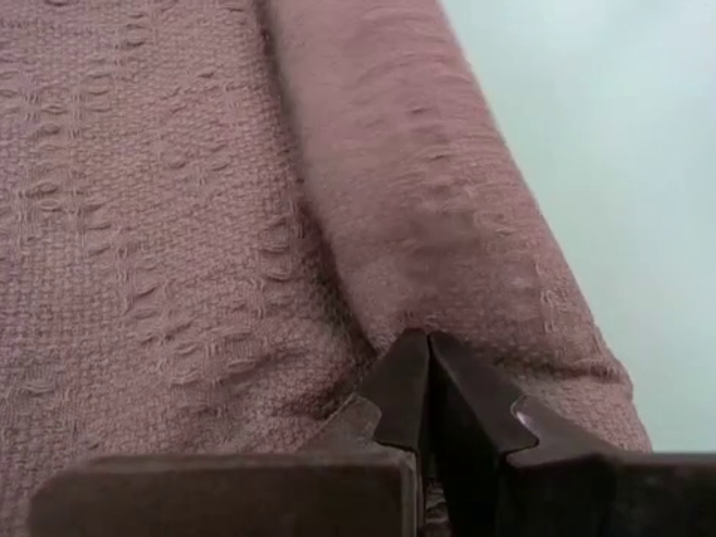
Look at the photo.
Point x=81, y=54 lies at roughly 13.1 centimetres from the camera.
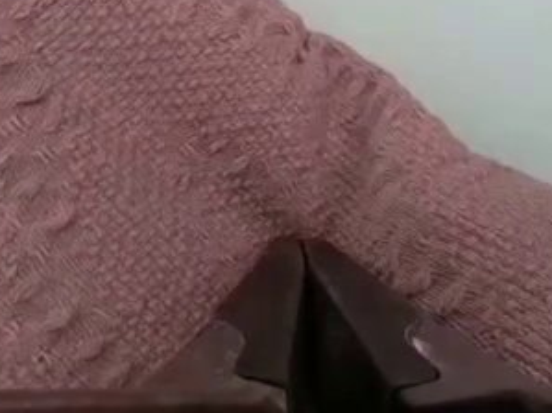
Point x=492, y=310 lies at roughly 9.8 centimetres from the camera.
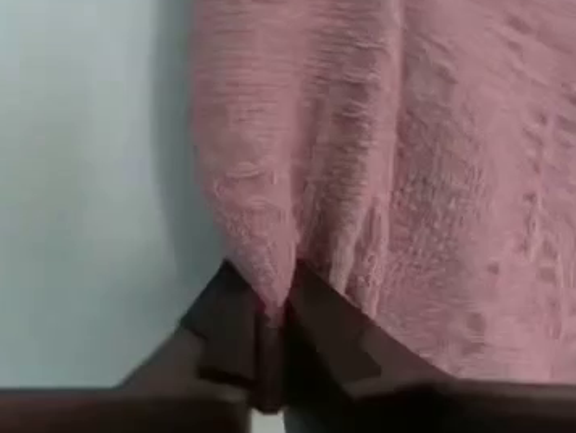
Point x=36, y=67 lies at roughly 8.7 centimetres from the camera.
